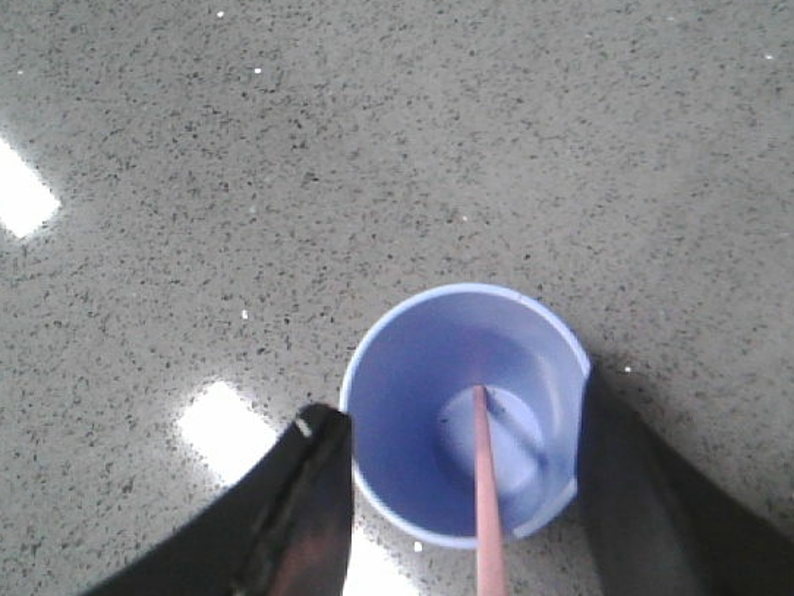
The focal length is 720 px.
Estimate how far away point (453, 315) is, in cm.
24.2
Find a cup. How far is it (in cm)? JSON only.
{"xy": [409, 448], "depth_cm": 27.2}
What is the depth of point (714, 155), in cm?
35.3
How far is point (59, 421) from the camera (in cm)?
33.7
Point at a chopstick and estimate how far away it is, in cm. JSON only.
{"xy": [484, 492], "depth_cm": 21.4}
